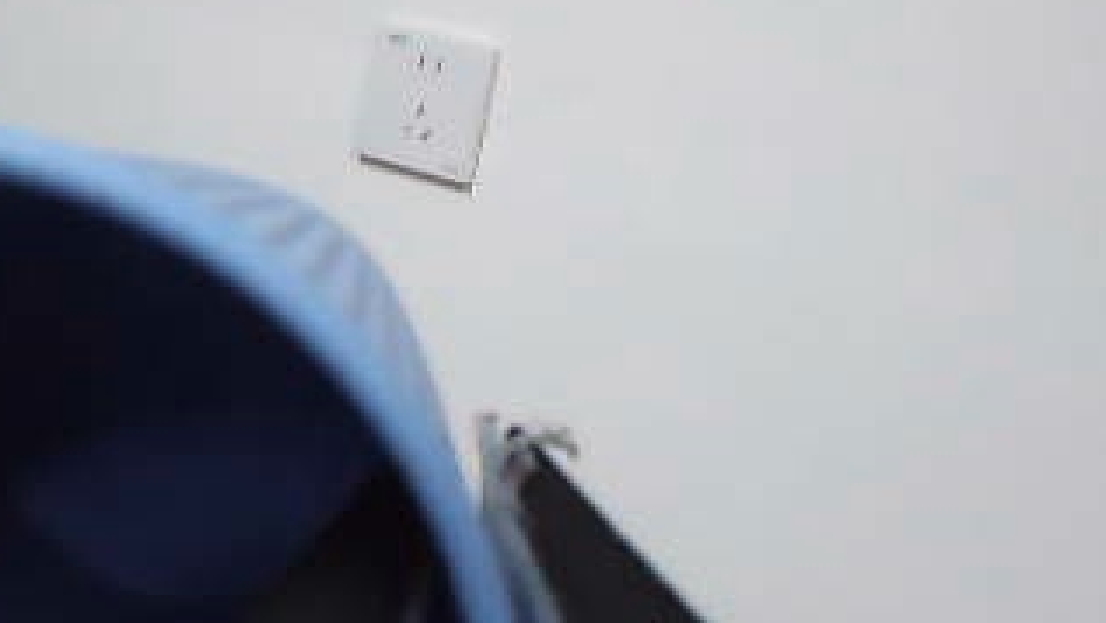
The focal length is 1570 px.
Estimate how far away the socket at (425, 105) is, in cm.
94.6
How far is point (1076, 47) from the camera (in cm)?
80.8
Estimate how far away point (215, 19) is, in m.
1.01
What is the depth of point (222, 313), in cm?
20.6
